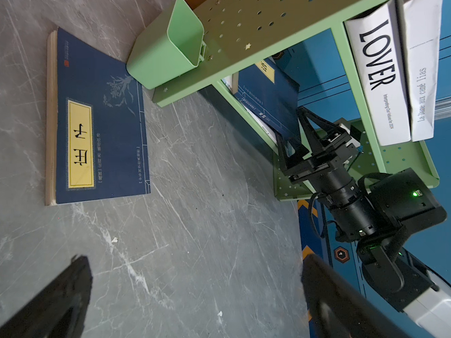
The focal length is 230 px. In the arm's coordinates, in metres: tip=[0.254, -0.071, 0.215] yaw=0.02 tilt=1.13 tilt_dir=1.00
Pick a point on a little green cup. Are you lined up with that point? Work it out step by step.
Little green cup: at (166, 44)
Going straight down, the gripper lands at: (26, 253)
Gap right in the picture ≈ 0.070 m
Gap up in the picture ≈ 0.226 m
Picture right, in the arm's axes = (cos(yaw), sin(yaw)) = (cos(0.02), sin(0.02)) = (1.000, 0.020)
Picture up, in the arm's axes = (-sin(yaw), cos(yaw)) = (-0.020, 1.000)
Move = gap right * picture right + gap up * picture up = 0.070 * (1.000, 0.020) + 0.226 * (-0.020, 1.000) = (0.065, 0.227) m
New position = tip + move = (0.254, -0.071) + (0.065, 0.227) = (0.319, 0.156) m
Distance to move = sqrt(0.065^2 + 0.227^2) = 0.236 m
Lined up (within 0.02 m)? 0.236 >= 0.02, so no
